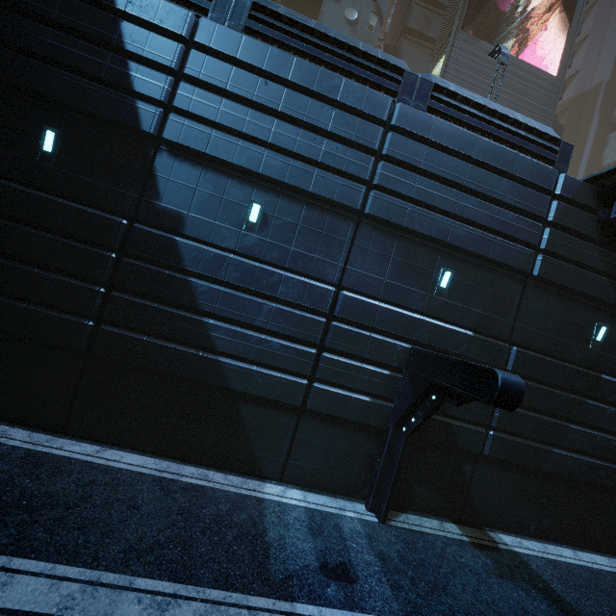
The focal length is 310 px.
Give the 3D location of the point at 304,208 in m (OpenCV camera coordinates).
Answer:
(-0.10, -2.93, 9.07)

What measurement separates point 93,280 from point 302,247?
566 cm

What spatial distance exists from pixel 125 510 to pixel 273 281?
6.12 m

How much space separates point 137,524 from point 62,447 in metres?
3.30

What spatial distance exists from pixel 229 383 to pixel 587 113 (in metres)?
61.4

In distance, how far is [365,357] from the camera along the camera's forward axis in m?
9.16

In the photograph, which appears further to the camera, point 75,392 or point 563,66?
point 563,66

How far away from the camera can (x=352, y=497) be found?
9.45m

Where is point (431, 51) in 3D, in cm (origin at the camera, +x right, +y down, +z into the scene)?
(1005, -2085, 2503)

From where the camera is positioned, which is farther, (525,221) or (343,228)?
(525,221)

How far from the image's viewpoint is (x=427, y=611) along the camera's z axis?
6055 millimetres

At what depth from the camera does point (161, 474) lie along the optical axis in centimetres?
774

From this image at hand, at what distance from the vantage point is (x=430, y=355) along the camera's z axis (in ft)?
26.9

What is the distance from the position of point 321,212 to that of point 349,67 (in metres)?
4.65

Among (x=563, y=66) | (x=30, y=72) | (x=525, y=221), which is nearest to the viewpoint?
(x=30, y=72)

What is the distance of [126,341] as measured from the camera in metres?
8.16

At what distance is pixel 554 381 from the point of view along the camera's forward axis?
10.1 m

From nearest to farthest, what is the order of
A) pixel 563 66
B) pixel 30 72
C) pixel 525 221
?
pixel 30 72
pixel 525 221
pixel 563 66

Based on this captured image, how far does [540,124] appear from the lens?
11070 millimetres

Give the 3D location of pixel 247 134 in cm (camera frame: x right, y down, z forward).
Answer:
(-168, -486, 861)

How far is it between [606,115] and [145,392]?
60.4m

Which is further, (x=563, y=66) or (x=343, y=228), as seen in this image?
(x=563, y=66)

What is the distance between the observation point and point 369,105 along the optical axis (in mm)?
9125
